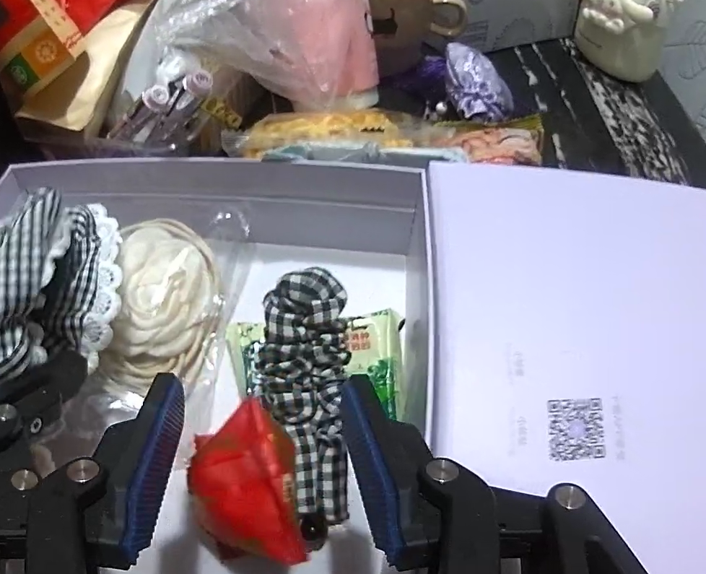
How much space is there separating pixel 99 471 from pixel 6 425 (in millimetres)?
50

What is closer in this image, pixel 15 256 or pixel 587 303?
pixel 15 256

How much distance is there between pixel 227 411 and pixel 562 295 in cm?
13.8

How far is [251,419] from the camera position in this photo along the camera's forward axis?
125 mm

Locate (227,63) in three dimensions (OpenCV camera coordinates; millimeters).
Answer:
(-55, -104, 181)

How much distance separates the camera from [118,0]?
0.215m

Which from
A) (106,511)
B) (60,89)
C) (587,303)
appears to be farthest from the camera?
(60,89)

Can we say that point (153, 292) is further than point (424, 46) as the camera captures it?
No

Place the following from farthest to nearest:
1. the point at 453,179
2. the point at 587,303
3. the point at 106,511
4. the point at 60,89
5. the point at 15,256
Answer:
the point at 60,89 > the point at 453,179 > the point at 587,303 > the point at 15,256 > the point at 106,511

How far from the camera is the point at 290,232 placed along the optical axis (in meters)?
0.216

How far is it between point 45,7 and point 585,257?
27.6 centimetres

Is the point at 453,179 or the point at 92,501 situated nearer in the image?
the point at 92,501

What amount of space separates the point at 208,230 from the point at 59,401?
4.84 inches

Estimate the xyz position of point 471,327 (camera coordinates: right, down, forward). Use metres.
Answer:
(0.038, 0.013, 0.138)

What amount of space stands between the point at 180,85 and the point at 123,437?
0.168 meters

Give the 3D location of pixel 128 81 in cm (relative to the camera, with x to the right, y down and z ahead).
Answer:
(-12.3, -11.8, 21.0)

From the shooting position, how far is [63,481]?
64 millimetres

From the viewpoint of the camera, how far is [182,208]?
0.673 feet

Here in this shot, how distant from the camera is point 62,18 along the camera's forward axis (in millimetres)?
171

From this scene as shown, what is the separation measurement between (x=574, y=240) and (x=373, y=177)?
0.088 m

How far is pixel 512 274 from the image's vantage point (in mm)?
148

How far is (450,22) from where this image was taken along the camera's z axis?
304 millimetres

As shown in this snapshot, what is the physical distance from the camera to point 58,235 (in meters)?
0.125
